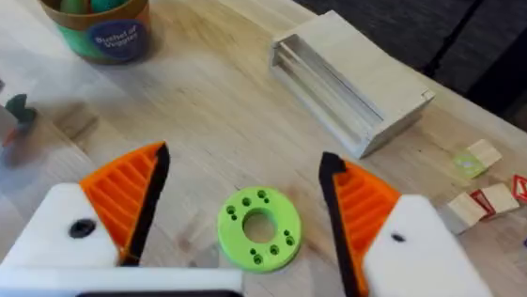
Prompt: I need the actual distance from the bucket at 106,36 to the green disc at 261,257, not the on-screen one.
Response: Close to 32.2 cm.

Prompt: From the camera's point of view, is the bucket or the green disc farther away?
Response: Looks like the bucket.

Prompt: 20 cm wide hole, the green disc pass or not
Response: yes

